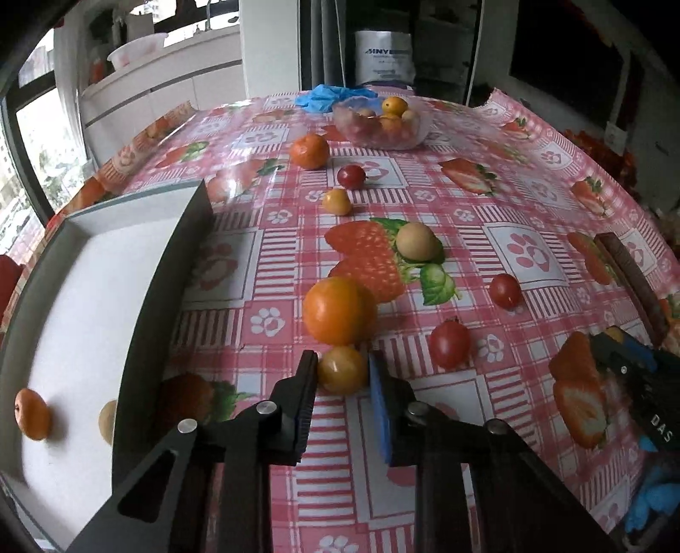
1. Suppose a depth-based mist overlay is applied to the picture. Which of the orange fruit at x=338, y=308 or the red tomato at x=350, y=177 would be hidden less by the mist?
The orange fruit.
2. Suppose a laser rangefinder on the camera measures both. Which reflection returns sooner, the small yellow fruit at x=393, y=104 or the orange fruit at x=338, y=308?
The orange fruit.
